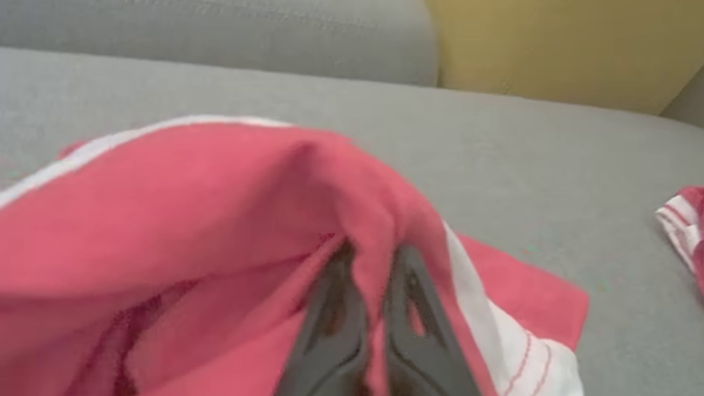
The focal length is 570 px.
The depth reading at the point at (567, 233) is 0.32 m.
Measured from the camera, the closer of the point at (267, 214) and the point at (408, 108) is the point at (267, 214).
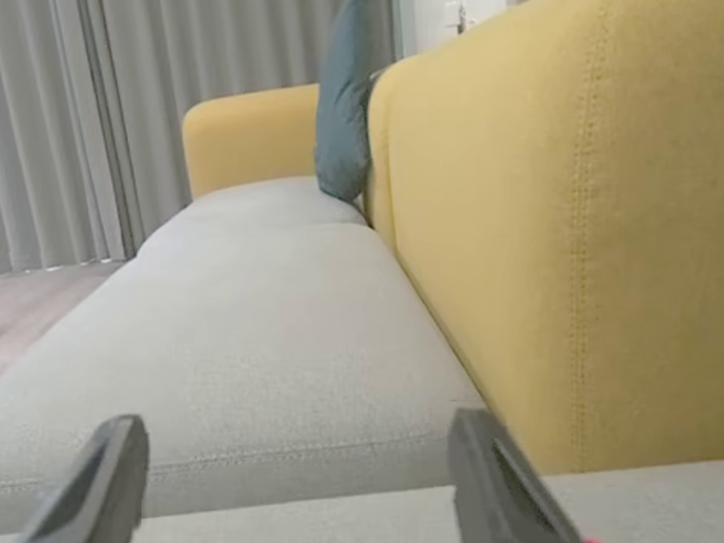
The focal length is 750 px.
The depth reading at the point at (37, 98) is 3.63 m.
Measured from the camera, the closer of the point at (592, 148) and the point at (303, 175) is the point at (592, 148).
